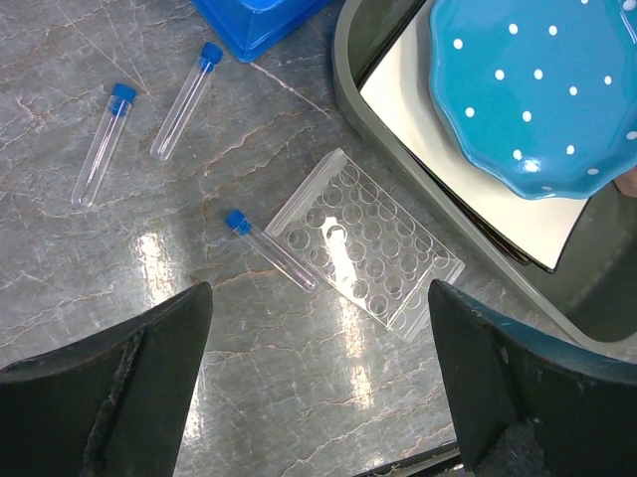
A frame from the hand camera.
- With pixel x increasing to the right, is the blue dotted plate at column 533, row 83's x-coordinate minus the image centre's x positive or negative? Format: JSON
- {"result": "positive"}
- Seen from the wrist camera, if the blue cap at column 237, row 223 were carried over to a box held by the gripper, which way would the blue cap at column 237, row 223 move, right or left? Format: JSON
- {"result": "right"}
